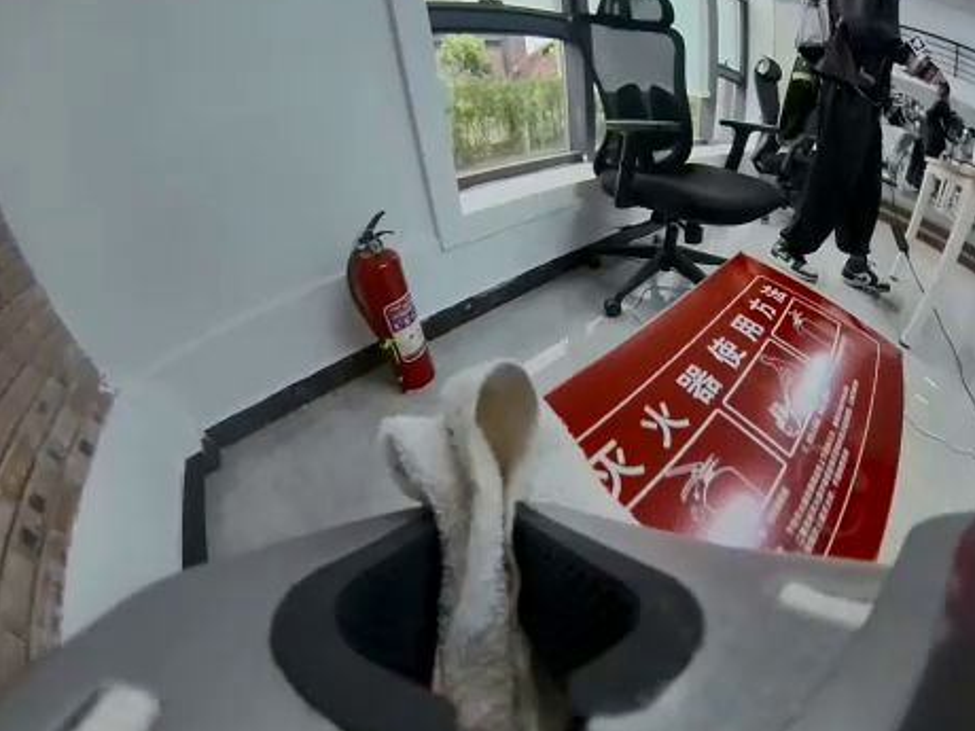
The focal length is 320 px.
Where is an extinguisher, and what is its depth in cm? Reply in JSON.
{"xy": [378, 289], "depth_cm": 73.8}
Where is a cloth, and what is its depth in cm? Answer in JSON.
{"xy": [454, 465], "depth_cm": 9.4}
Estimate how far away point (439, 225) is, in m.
0.937
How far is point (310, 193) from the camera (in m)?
0.707
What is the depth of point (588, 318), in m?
1.097
